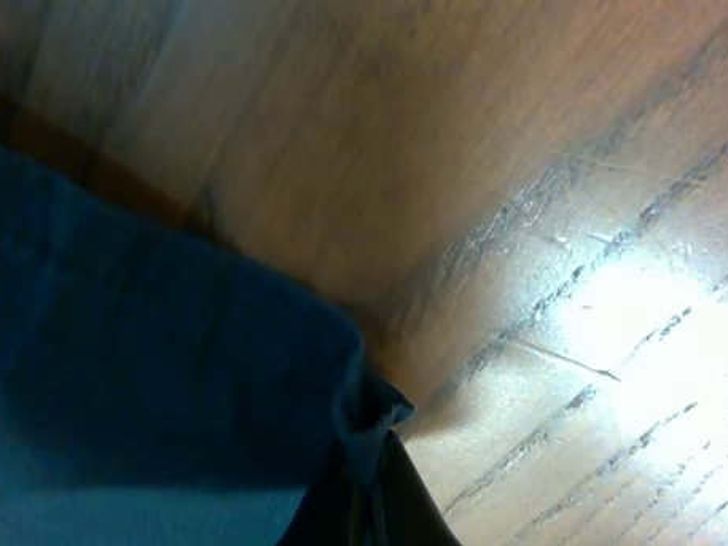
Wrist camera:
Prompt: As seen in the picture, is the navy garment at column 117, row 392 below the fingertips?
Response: No.

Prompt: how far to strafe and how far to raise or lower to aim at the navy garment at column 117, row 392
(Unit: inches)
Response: Aligning the claw with the navy garment at column 117, row 392 in the gripper's frame takes 1.8in to the left and 0.4in up.

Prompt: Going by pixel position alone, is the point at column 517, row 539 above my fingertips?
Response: No.

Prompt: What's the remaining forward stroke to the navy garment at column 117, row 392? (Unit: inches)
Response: Only counting the approach direction, the navy garment at column 117, row 392 is forward of the fingertip plane by 0.4in.

